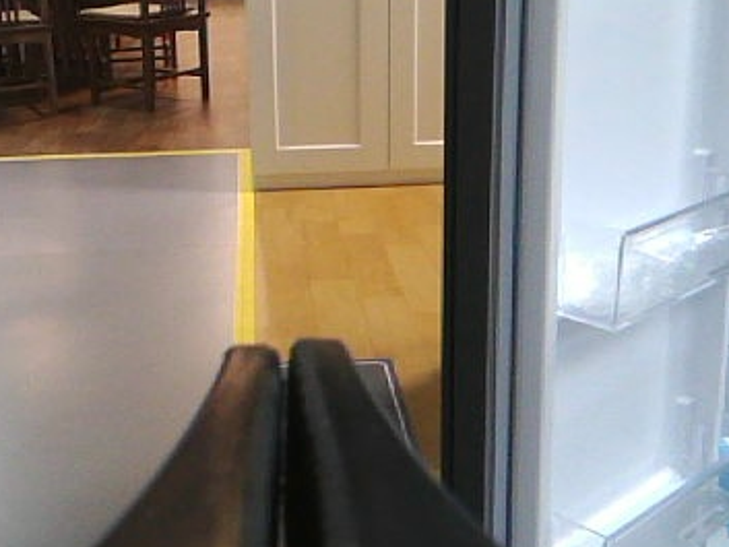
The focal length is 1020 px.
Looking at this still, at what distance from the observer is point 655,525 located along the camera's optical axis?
109.8 centimetres

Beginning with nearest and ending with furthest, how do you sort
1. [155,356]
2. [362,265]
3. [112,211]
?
[155,356]
[362,265]
[112,211]

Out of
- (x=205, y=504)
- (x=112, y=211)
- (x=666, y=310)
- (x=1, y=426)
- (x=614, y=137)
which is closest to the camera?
(x=205, y=504)

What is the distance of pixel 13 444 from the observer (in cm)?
199.7

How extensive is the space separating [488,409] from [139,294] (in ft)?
6.377

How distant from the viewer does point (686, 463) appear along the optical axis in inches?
44.56

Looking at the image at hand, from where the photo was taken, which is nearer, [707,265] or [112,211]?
[707,265]

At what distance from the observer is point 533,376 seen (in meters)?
0.878

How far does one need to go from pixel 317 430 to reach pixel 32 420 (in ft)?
6.944

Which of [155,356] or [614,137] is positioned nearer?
[614,137]

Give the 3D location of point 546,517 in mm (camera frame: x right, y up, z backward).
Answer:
(154, -207, -927)

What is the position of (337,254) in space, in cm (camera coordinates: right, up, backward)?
(-7.8, 5.6, -302.8)

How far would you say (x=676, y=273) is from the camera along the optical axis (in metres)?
0.930

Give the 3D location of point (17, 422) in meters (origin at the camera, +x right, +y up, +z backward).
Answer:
(-0.706, -0.302, -2.086)

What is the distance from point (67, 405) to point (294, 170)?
68.38 inches

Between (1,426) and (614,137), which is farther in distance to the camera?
(1,426)

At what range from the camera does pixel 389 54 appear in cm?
354.5

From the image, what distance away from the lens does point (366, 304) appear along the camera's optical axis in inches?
105.66

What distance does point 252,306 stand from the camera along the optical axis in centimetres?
264.2

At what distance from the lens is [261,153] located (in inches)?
145.24

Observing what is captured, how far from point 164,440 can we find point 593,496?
1153 millimetres

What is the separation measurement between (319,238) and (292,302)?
510 mm

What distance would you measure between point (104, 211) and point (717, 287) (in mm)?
2631
